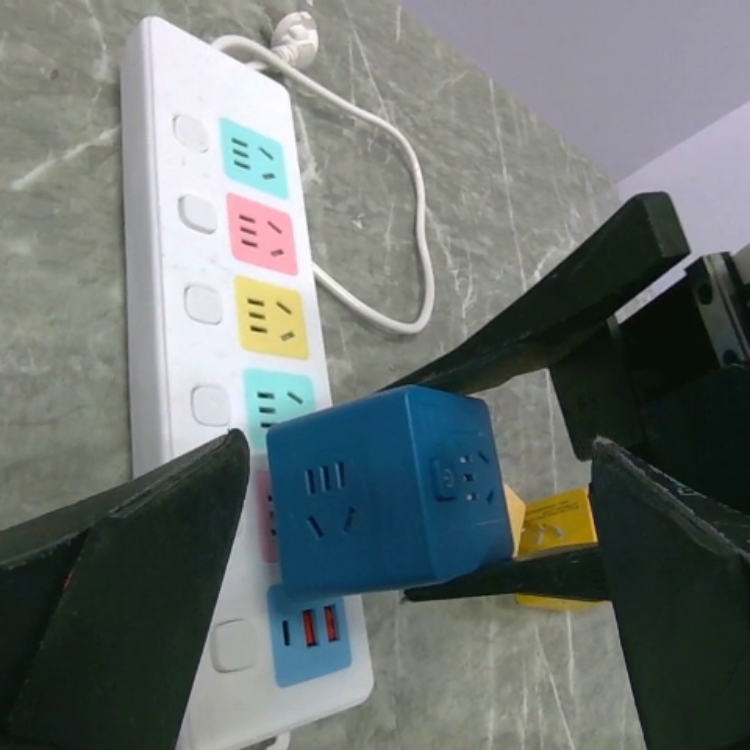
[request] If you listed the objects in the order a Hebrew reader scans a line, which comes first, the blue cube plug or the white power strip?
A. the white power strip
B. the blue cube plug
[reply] B
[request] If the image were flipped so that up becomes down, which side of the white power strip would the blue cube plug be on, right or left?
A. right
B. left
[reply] A
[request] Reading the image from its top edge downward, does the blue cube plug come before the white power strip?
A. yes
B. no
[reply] B
